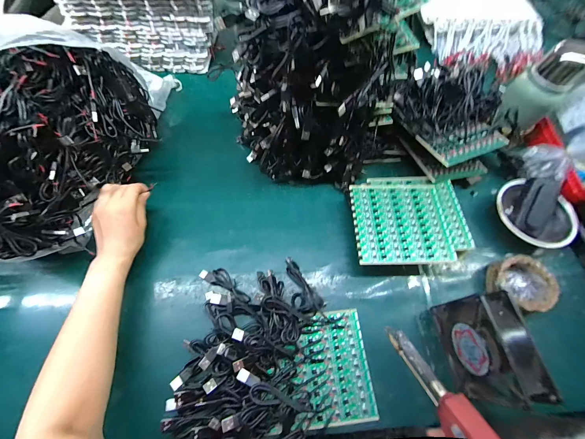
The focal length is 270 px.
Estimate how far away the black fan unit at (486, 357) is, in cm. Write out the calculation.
Endpoints: (470, 295), (524, 409)
Real size ≈ 16.5 cm
Size in pixels = sqrt((524 - 470)^2 + (409 - 295)^2) = 126 px
Distance = focal length * real size / size in pixels = 270 * 16.5 / 126 = 35.4 cm
